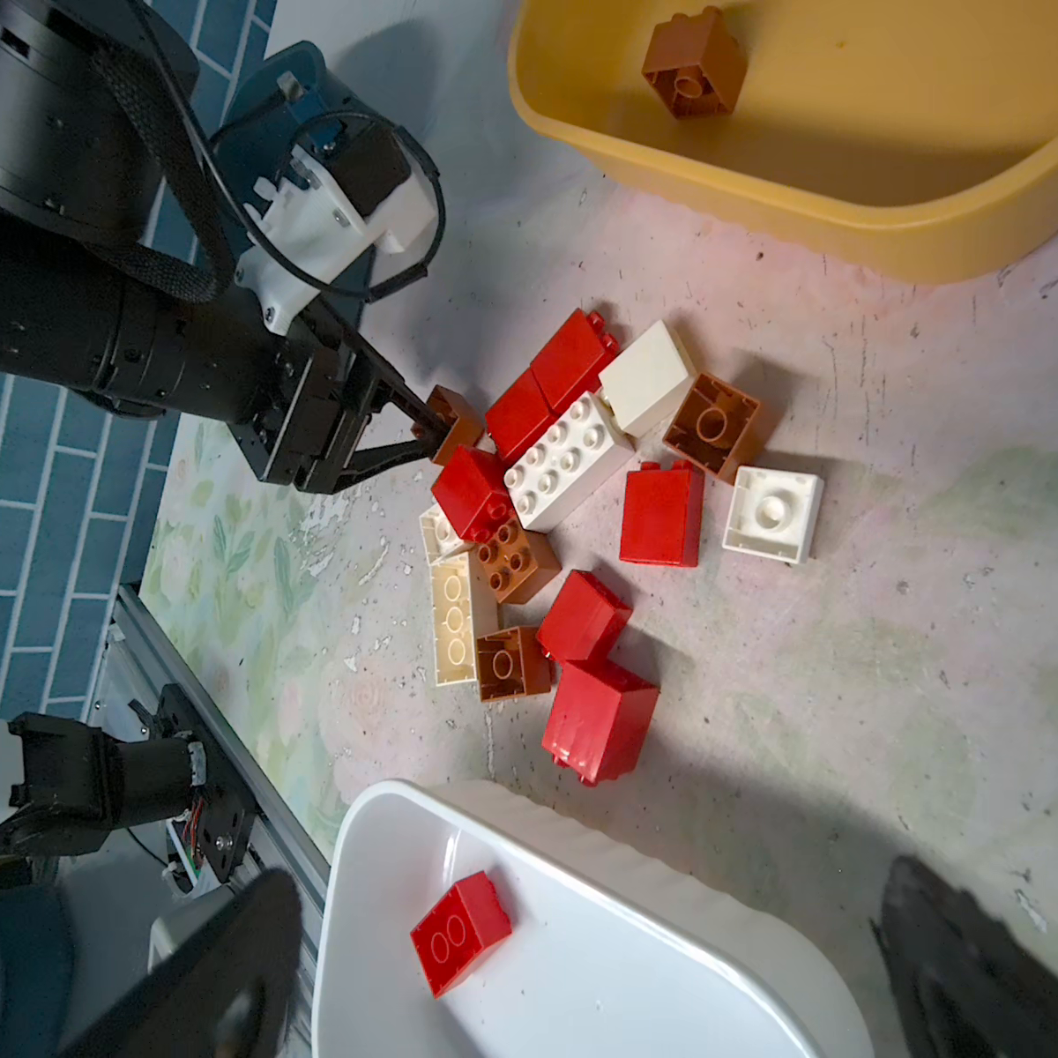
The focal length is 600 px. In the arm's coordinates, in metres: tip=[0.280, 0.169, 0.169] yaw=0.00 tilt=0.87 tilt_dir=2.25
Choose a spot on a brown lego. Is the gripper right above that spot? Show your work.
Brown lego: at (692, 68)
Going straight down, the gripper lands at: (830, 757)
Offset right in the image: about -0.030 m
Offset up in the image: about 0.266 m
Image right, in the arm's axes = (cos(yaw), sin(yaw)) = (cos(0.00), sin(0.00)) = (1.000, 0.000)
Image up, in the arm's axes = (-sin(yaw), cos(yaw)) = (0.000, 1.000)
Move = offset right * image right + offset up * image up = -0.030 * (1.000, 0.000) + 0.266 * (0.000, 1.000) = (-0.030, 0.266) m
New position = tip + move = (0.280, 0.169) + (-0.030, 0.266) = (0.250, 0.435) m
Distance to move = sqrt((-0.030)^2 + 0.266^2) = 0.268 m
Lined up (within 0.02 m)? 0.268 >= 0.02, so no
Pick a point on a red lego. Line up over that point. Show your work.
Red lego: at (463, 927)
Going straight down, the gripper lands at: (830, 757)
Offset right in the image: about -0.172 m
Offset up in the image: about -0.089 m
Image right, in the arm's axes = (cos(yaw), sin(yaw)) = (cos(0.00), sin(0.00)) = (1.000, 0.000)
Image up, in the arm's axes = (-sin(yaw), cos(yaw)) = (0.000, 1.000)
Move = offset right * image right + offset up * image up = -0.172 * (1.000, 0.000) + (-0.089) * (0.000, 1.000) = (-0.172, -0.089) m
New position = tip + move = (0.280, 0.169) + (-0.172, -0.089) = (0.108, 0.080) m
Distance to move = sqrt((-0.172)^2 + (-0.089)^2) = 0.194 m
Lined up already (within 0.02 m)? 0.194 >= 0.02, so no
